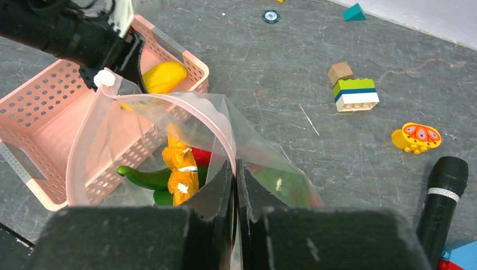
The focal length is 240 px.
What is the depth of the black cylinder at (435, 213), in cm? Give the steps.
Real span ≈ 15.1 cm
Edges: (423, 248), (456, 157)
Span in the image = √((456 - 423)² + (248 - 157)²) = 97 px
Depth = focal length × real span / span in the image = 240 × 15.1 / 97 = 37.4 cm
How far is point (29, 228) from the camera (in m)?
0.377
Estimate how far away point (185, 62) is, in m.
0.413
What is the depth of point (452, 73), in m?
0.487
